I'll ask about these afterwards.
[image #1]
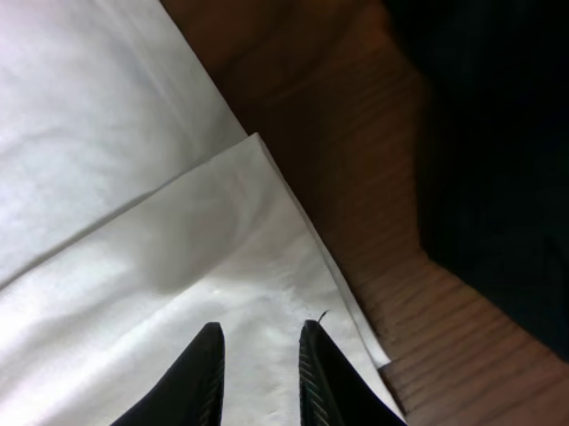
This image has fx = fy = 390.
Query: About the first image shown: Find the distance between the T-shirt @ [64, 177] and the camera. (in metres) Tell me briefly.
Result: Close to 0.147 meters.
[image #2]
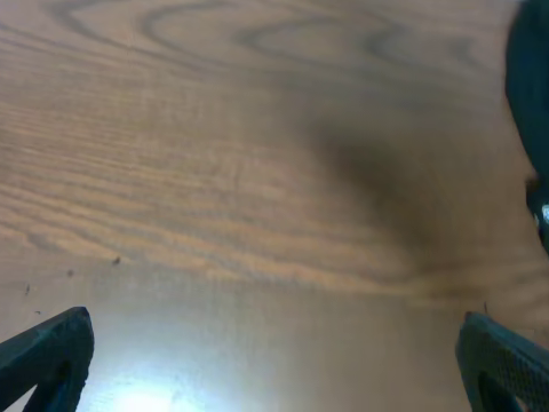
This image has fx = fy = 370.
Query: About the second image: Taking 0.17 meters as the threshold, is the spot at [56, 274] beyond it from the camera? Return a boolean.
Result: true
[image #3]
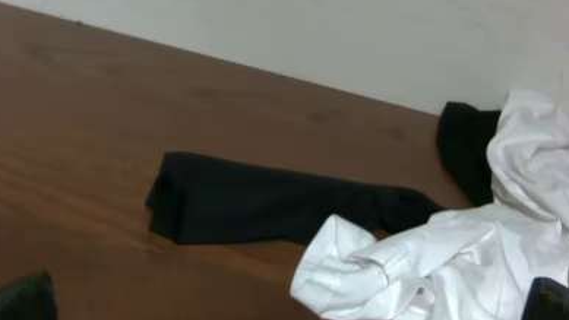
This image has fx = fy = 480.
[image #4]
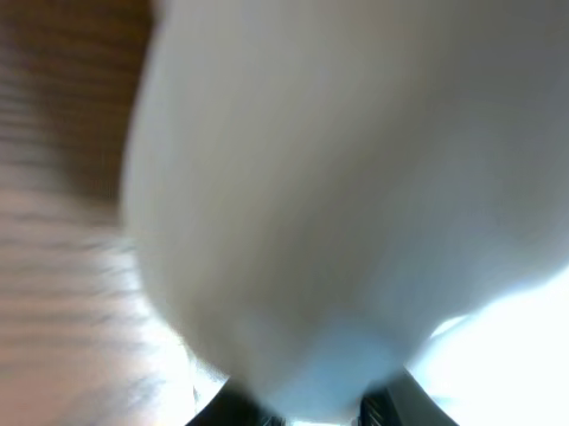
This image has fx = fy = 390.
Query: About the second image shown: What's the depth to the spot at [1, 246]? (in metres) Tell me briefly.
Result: Its depth is about 0.330 meters.
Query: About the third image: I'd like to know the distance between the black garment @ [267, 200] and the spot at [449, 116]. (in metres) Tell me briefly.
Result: roughly 0.313 meters
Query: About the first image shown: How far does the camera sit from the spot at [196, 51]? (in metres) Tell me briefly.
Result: Depth: 0.148 meters.
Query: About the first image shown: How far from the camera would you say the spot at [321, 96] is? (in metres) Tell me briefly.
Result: It's about 0.149 meters away.
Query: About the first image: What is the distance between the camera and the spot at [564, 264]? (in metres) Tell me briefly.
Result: I'd estimate 0.140 meters.
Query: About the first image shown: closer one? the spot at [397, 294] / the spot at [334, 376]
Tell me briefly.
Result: That's the spot at [334, 376].
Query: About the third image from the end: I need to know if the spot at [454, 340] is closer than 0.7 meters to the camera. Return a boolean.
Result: true
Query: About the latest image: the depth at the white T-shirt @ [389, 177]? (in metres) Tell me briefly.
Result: Around 0.109 meters.
